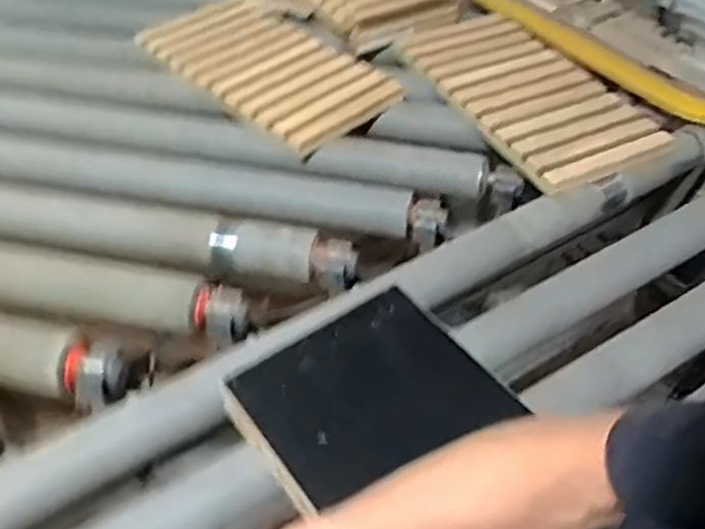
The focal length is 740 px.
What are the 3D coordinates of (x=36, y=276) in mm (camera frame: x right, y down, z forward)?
(-322, 11, 753)

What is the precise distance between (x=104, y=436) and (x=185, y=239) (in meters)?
0.233

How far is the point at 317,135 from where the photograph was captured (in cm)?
91.6

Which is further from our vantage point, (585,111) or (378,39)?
(378,39)

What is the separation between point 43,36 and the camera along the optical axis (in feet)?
3.484

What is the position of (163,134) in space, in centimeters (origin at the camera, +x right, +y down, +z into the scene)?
(-24.4, -16.7, 94.1)

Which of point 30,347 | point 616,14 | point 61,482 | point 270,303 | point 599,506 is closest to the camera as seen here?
point 599,506

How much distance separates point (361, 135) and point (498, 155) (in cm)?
17.4

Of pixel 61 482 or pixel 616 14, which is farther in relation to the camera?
pixel 616 14

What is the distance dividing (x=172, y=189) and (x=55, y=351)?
0.249 m

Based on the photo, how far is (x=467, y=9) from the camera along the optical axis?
1.079 m

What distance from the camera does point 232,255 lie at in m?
0.787

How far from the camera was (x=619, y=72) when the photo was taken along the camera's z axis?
941mm

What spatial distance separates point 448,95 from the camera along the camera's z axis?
935 millimetres

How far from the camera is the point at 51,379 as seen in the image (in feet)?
2.262

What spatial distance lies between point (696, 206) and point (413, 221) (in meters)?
0.306

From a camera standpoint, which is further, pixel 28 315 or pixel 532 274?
pixel 532 274

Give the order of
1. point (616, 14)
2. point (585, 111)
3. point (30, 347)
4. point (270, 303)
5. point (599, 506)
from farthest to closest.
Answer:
point (616, 14)
point (585, 111)
point (270, 303)
point (30, 347)
point (599, 506)

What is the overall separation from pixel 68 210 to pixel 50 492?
0.333 m

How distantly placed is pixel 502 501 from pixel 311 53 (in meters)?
0.708

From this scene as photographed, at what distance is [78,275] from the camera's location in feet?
2.464

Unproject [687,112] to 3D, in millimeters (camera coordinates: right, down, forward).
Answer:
(405, -184, 878)

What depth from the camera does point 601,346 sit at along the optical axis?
0.683m
